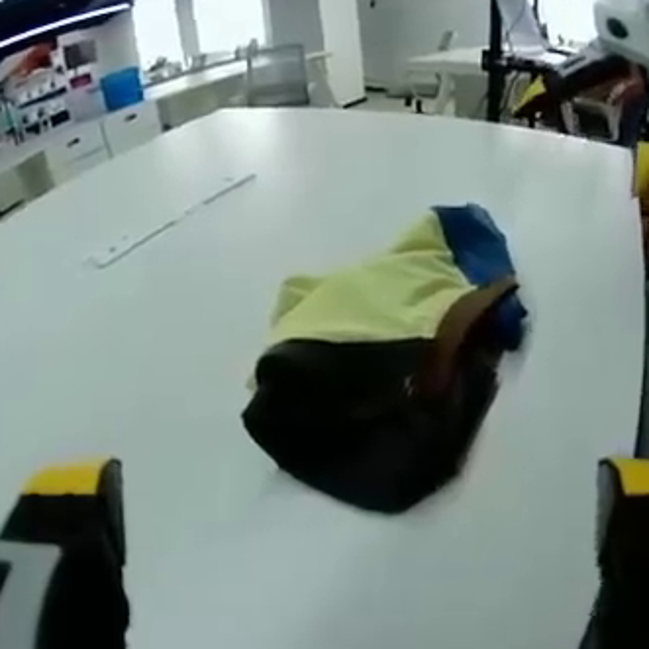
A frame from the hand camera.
I'd like to know the width of the garment @ 393,361.
=> Approximately 171mm
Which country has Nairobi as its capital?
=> Nairobi is the capital of Kenya.
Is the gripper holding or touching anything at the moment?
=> No, its two jaws are apart with nothing between them.
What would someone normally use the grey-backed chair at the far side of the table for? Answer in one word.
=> Sitting
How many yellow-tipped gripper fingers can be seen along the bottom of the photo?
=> There are two, one at each side.
